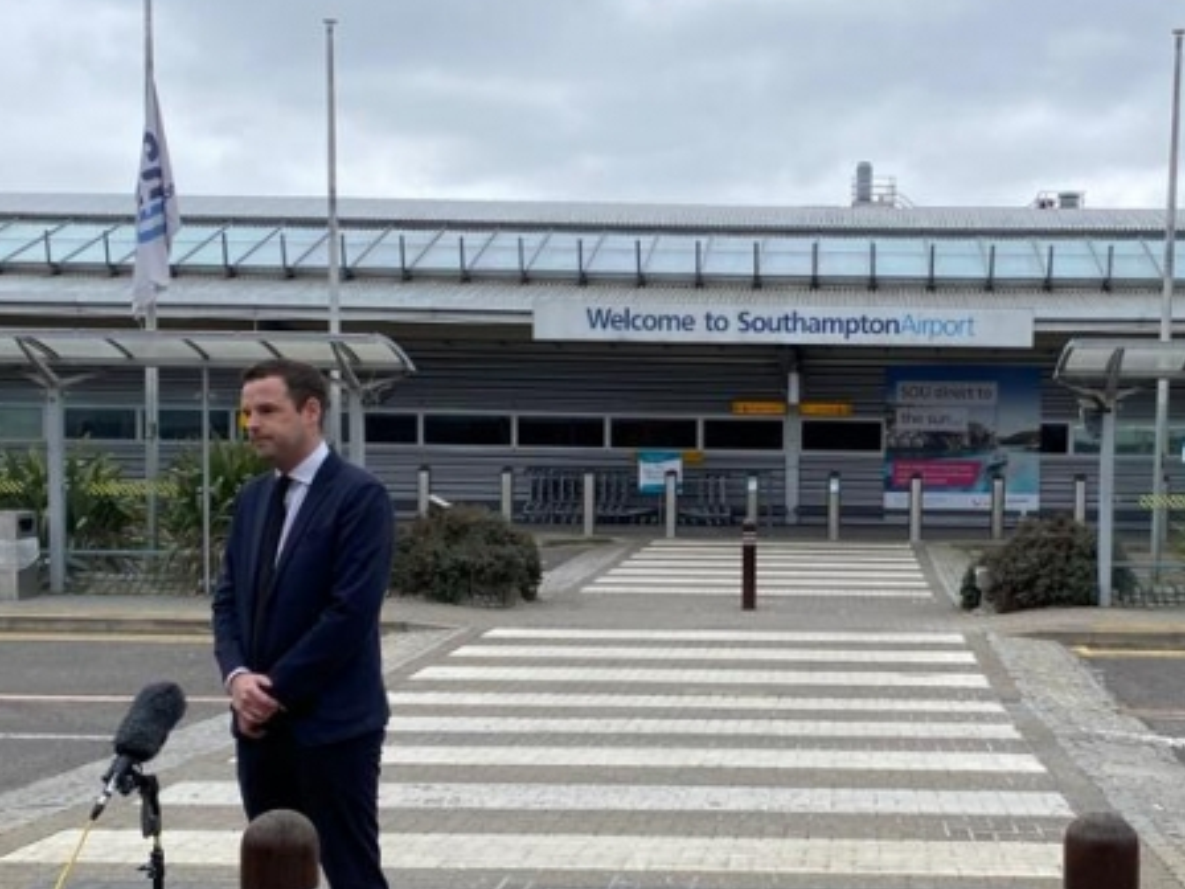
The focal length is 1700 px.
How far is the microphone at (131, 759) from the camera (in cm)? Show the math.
Edge pixels: (177, 683), (90, 818)
Real size across the line of sight ≈ 40.0 cm
Size in pixels = √((177 - 90)² + (818 - 683)²) = 161 px
Depth = focal length × real size / size in pixels = 1700 × 40.0 / 161 = 422.4 cm
